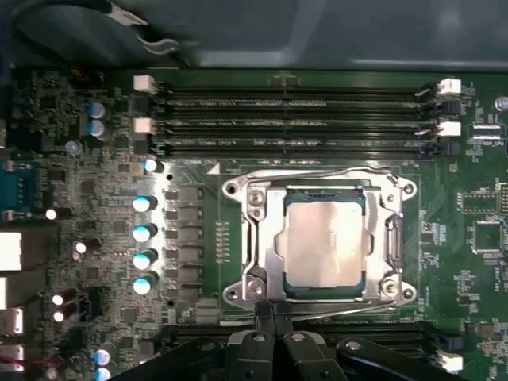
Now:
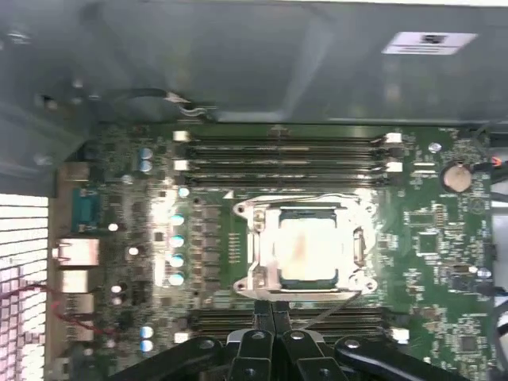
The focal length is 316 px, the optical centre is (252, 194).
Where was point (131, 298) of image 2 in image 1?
[79, 312]
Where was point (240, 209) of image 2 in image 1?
[231, 190]
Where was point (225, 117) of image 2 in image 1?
[210, 60]
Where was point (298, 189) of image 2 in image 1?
[310, 161]
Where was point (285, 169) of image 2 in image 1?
[293, 133]
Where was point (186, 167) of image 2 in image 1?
[150, 129]
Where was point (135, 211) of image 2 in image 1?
[85, 192]
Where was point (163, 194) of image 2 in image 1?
[126, 168]
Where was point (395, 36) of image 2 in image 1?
out of view
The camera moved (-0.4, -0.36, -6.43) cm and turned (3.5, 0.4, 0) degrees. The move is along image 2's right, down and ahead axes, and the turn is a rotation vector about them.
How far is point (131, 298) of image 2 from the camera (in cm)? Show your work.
In image 1: (79, 312)
Lens distortion: small
With the camera's turn undone = (79, 312) rotated by (-3.5, -0.4, 0) degrees = (72, 335)
Shift in x = 72 - 131 = -59 px
Pixels from centre = 72 - 252 = -180 px
Depth = (focal length * move right - pixels from centre * move ahead) / shift = (316 * (-0.4) - (-180) * (-6.43)) / (-59) = (-126.4 - 1157.4) / (-59) = -1283.8 / (-59) = 21.8 cm
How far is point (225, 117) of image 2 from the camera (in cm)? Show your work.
In image 1: (210, 60)
Lens distortion: small
With the camera's turn undone = (210, 60) rotated by (-3.5, -0.4, 0) degrees = (209, 82)
Shift in y = 82 - 117 = -35 px
Pixels from centre = 82 - 194 = -112 px
Depth = (focal length * move down - pixels from centre * move ahead) / shift = (316 * (-0.36) - (-112) * (-6.43)) / (-35) = (-113.76 - 720.16) / (-35) = -833.92 / (-35) = 23.8 cm
